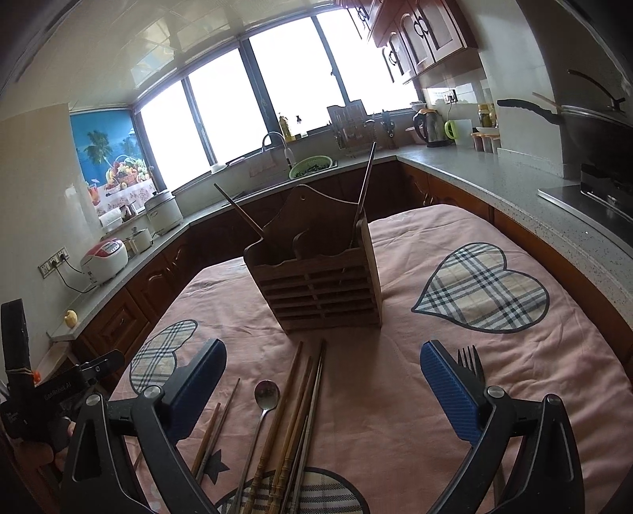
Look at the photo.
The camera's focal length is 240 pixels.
- the point at column 401, row 189 depth from viewpoint (metres): 1.230
- camera depth of the point at column 258, row 205 (metres): 1.378
- the point at column 287, row 311 camera distance (metres): 0.305
- depth separation the point at column 304, row 468 to the point at column 424, row 328 (metres): 0.097
- distance camera to the point at column 144, row 382 (metres): 0.312
- the point at column 448, row 249 z-depth (metres): 0.366
